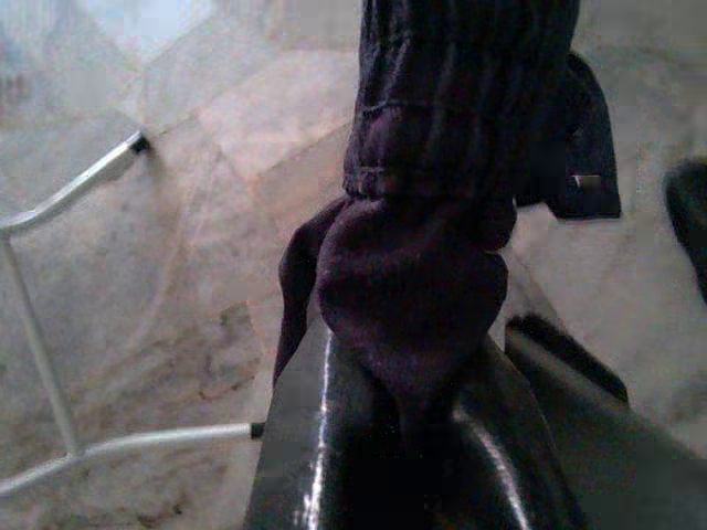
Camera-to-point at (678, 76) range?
approximately 577 mm
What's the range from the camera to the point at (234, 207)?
approximately 693 mm
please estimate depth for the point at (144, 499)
approximately 735 mm
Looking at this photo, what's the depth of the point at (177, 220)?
approximately 717 mm
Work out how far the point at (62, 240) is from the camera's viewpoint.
approximately 764 mm
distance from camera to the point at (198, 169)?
approximately 709 mm
